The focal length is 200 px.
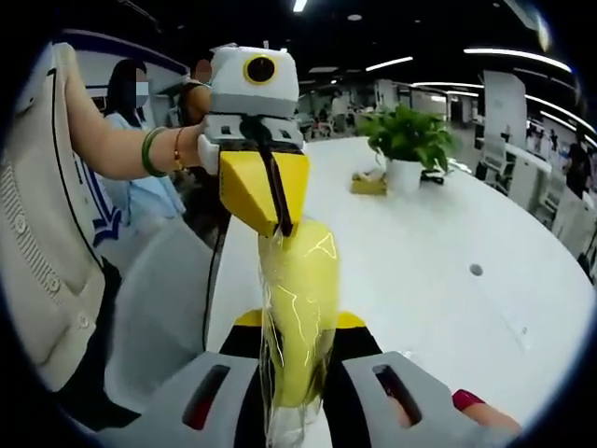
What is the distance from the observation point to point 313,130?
17.913 feet

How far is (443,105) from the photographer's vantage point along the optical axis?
3.48 metres

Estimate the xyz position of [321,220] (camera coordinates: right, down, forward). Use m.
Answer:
(0.064, 0.001, 0.592)

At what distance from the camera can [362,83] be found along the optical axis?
14.142 ft

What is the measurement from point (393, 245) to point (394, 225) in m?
0.09

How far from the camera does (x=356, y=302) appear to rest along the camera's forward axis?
0.34 m

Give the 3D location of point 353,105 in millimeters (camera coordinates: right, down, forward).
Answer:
(1498, -3241, 4773)

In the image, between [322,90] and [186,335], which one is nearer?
[186,335]

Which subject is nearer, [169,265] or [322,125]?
[169,265]

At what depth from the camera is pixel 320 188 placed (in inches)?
31.66

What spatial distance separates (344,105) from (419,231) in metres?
5.55

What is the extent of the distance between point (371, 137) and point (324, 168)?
371 mm

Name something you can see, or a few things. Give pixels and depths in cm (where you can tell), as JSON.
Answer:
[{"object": "yellow silicone block", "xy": [297, 308]}, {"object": "potted plant", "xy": [408, 141], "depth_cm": 54.4}]

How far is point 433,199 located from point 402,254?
0.35m

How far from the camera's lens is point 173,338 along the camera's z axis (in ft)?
0.87

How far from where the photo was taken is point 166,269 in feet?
1.12

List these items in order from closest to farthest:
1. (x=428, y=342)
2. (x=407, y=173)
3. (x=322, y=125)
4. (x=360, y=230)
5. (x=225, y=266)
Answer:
(x=428, y=342)
(x=225, y=266)
(x=360, y=230)
(x=407, y=173)
(x=322, y=125)

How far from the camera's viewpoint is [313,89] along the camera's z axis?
4849 mm
